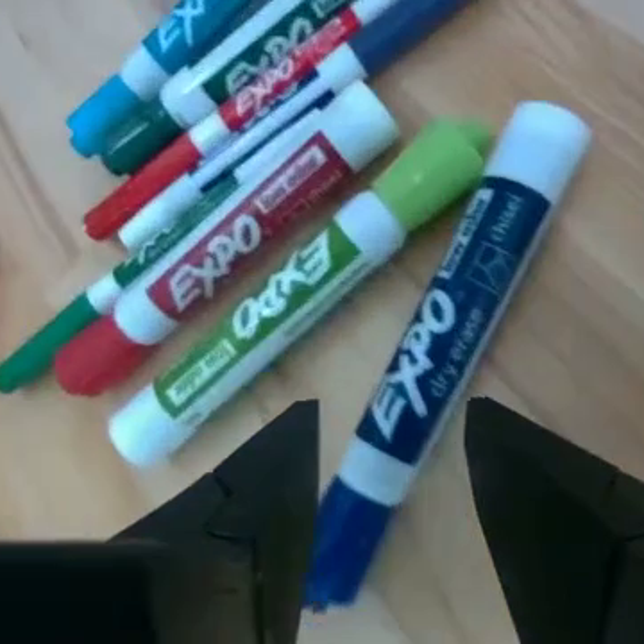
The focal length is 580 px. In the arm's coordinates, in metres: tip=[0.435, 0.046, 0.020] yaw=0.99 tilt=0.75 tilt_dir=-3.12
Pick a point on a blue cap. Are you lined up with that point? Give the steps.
Blue cap: at (355, 533)
Spot straight below the gripper: (427, 433)
Gap right in the picture ≈ -0.017 m
Gap up in the picture ≈ -0.021 m
Picture right, in the arm's axes = (cos(yaw), sin(yaw)) = (cos(0.99), sin(0.99)) = (0.549, 0.836)
Picture up, in the arm's axes = (-sin(yaw), cos(yaw)) = (-0.836, 0.549)
Move = gap right * picture right + gap up * picture up = -0.017 * (0.549, 0.836) + (-0.021) * (-0.836, 0.549) = (0.008, -0.026) m
New position = tip + move = (0.435, 0.046) + (0.008, -0.026) = (0.443, 0.020) m
Distance to move = sqrt(0.008^2 + (-0.026)^2) = 0.027 m
Lined up (within 0.02 m)? 0.027 >= 0.02, so no
